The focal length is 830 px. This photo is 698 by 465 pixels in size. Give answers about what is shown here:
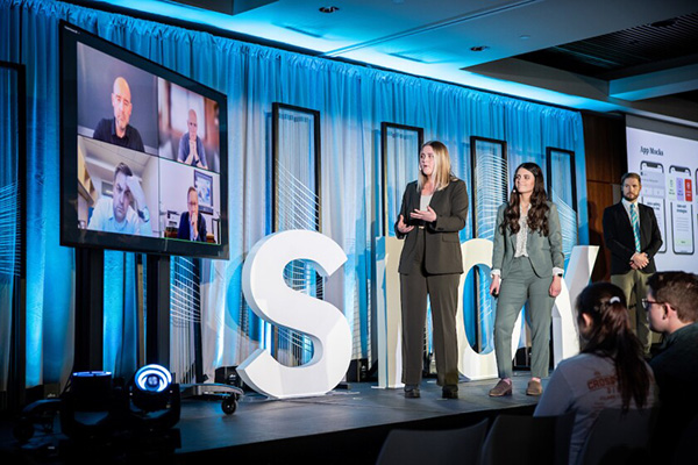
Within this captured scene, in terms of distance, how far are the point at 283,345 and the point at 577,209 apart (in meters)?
3.76

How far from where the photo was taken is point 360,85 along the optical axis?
6.86 m

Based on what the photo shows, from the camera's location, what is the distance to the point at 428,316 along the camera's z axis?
700cm

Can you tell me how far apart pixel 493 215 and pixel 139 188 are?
427 cm

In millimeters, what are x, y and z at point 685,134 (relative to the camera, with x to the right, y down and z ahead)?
(3882, -1133, 9539)

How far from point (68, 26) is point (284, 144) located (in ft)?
8.75

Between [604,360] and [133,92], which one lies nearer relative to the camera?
[604,360]

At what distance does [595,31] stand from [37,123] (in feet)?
13.0

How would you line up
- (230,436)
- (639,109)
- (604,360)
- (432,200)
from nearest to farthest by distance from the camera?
1. (604,360)
2. (230,436)
3. (432,200)
4. (639,109)

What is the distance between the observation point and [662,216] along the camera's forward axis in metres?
8.85

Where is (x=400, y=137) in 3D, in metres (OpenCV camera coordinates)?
(0.44, -0.81, 7.03)

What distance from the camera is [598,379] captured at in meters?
2.34

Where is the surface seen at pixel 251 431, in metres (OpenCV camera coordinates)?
(-0.39, 0.81, 3.36)

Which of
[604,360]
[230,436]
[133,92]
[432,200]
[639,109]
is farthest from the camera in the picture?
[639,109]

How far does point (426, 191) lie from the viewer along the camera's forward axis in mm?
4898

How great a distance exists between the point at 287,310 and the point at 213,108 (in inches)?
50.9

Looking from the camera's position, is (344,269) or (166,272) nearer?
(166,272)

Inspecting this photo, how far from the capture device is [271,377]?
4.88 metres

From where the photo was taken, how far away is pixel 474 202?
7379mm

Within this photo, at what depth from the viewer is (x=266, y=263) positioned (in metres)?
5.00

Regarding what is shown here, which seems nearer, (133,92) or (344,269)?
(133,92)

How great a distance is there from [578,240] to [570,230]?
0.56 ft

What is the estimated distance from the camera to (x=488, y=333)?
743 cm
